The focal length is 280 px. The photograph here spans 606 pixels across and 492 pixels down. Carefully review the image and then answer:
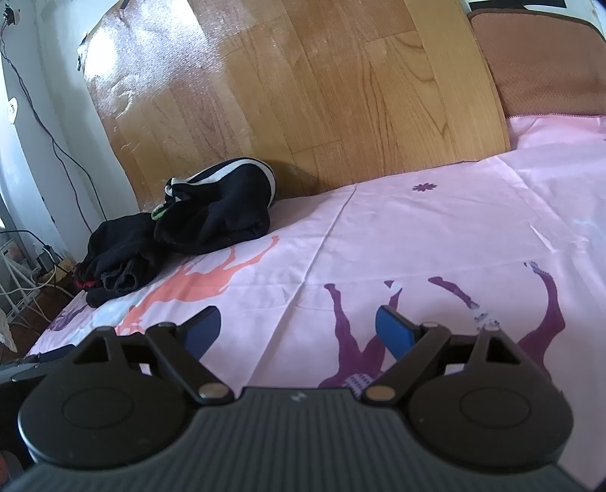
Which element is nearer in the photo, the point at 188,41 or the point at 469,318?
the point at 469,318

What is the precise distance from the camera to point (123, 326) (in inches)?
11.18

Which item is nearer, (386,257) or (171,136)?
(386,257)

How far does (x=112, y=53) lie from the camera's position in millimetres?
392

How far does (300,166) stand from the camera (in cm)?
45.0

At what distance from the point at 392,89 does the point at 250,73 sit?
0.725ft

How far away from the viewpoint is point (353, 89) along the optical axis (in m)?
0.356

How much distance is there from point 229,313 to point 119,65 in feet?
1.901

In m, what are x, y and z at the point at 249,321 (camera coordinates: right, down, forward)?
(-0.042, 0.056, 0.219)

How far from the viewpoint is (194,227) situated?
1.189 ft

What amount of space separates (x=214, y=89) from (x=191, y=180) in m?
0.166

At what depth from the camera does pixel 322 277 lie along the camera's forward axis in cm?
23.6

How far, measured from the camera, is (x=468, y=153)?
335mm

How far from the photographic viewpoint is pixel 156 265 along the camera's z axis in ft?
1.208

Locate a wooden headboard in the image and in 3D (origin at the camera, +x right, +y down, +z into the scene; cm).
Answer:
(284,95), at (-2.7, -24.3, 39.0)

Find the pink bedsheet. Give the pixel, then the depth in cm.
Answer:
(436, 246), 20.9 cm

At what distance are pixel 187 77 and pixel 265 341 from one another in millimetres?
468

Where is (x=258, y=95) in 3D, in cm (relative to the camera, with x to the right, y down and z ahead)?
(-7.1, -25.1, 40.1)

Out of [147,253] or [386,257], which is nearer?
[386,257]

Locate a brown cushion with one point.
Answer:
(542,64)
